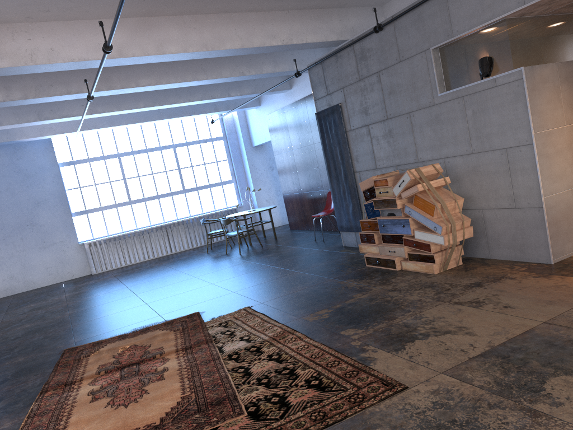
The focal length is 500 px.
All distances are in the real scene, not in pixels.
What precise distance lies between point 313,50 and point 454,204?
5.27 metres

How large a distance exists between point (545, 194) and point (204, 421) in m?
4.19

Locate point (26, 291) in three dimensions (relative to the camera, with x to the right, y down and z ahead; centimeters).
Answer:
(-705, 164, 1241)

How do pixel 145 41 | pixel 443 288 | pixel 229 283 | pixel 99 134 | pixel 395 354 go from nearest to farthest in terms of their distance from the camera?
pixel 395 354, pixel 443 288, pixel 145 41, pixel 229 283, pixel 99 134

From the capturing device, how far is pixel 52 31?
20.0 ft

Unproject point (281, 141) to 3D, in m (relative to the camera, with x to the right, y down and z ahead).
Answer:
(-0.67, -2.19, 12.86)

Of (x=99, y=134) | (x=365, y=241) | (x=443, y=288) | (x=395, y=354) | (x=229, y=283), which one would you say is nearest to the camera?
(x=395, y=354)

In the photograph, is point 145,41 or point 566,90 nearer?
point 566,90

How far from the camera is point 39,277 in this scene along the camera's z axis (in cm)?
1256

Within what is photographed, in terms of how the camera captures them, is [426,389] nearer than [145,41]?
Yes

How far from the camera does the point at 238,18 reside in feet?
23.6

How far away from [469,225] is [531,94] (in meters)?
1.63

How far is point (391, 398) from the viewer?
3241mm

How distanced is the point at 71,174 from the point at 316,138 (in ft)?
21.8

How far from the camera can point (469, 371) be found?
339 centimetres

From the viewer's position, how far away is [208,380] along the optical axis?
412 cm

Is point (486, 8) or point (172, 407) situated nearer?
point (172, 407)

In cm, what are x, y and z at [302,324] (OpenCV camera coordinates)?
(-5, 103, 517)

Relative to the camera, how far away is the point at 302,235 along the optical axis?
11903 mm

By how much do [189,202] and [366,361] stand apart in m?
11.3

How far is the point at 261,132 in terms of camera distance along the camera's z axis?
45.6 ft

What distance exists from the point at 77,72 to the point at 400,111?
512 centimetres

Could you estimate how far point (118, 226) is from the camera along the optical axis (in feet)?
44.3
